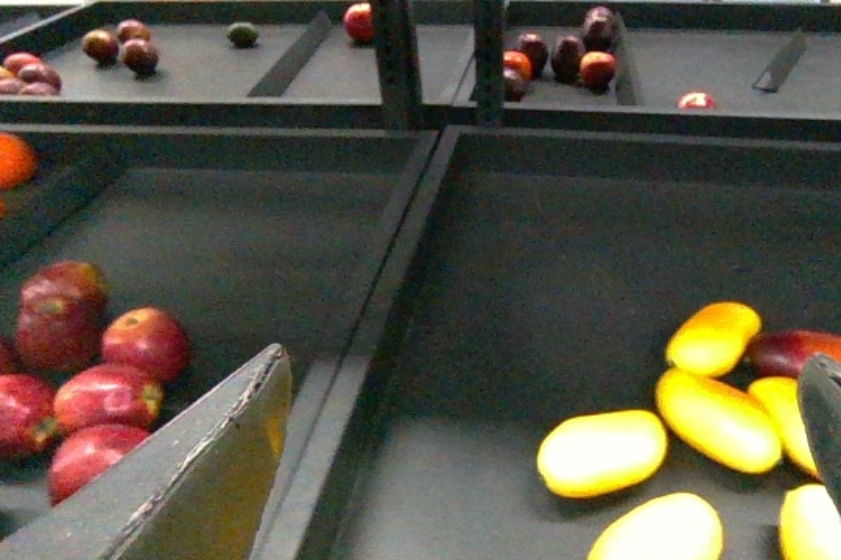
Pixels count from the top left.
1. gripper pushed 40 centimeters where it points... still short of the yellow mango near 605,451? Write 1 for yes and 0 for no.
0
2. The yellow mango near 605,451, left or right of the fingertips, and how much?
8.0 centimeters right.
